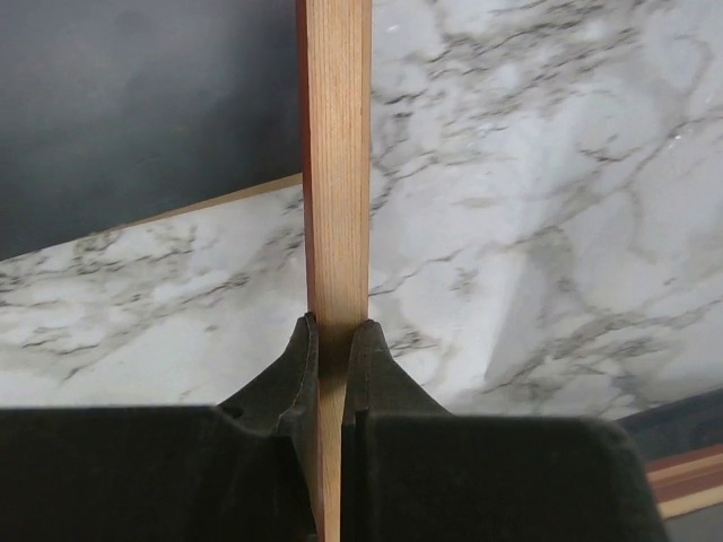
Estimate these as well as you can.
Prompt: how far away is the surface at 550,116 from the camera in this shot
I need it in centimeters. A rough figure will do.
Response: roughly 20 cm

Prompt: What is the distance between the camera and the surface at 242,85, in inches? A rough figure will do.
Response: roughly 6 in

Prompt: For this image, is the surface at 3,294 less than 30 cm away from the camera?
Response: yes

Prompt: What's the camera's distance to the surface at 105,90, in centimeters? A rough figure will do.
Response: roughly 15 cm

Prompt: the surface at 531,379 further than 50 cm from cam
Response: no

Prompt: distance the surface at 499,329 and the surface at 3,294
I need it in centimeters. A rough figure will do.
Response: roughly 24 cm

